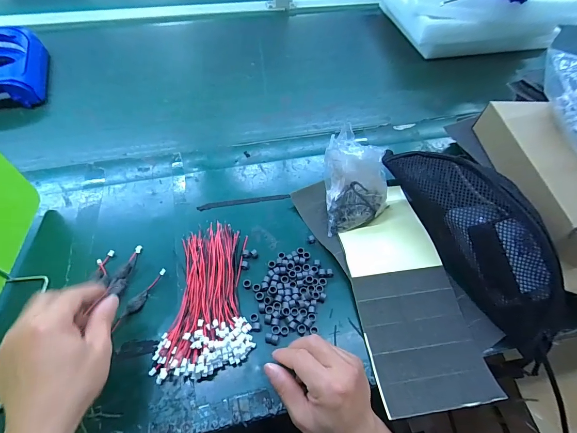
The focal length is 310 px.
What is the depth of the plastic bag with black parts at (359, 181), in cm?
42.9
